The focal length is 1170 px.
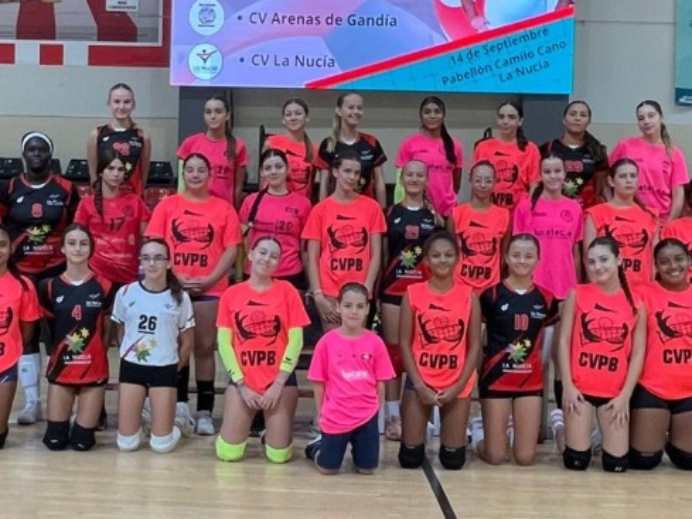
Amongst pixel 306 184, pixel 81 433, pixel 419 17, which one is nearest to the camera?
pixel 81 433

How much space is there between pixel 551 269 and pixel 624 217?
1.58 feet

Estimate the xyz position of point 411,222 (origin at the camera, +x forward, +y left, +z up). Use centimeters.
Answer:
(636, -35, 20)

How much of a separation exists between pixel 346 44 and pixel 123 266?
4345 mm

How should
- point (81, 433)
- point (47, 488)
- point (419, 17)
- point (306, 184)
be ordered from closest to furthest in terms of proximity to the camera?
1. point (47, 488)
2. point (81, 433)
3. point (306, 184)
4. point (419, 17)

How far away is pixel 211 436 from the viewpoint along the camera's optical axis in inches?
241

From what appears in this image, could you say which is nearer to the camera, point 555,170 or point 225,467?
point 225,467

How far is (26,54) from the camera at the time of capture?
10813 mm

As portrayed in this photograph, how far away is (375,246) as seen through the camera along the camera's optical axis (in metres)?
6.26

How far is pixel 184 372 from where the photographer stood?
6180 mm

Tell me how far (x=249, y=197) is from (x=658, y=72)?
219 inches

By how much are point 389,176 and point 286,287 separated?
5.51 m

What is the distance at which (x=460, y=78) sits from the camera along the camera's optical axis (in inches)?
406

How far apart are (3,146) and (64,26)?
128cm

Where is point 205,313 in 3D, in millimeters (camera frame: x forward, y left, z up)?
(6324, 765, -294)

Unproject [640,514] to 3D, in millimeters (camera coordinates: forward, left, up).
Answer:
(4660, -1166, -1012)

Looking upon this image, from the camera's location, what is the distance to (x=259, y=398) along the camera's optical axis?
5.51 metres

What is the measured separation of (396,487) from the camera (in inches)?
200

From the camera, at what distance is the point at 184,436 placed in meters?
6.10

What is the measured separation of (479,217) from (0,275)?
2.56 meters

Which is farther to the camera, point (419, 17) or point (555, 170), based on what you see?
point (419, 17)

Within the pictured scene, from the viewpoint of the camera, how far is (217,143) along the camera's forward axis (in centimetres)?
713
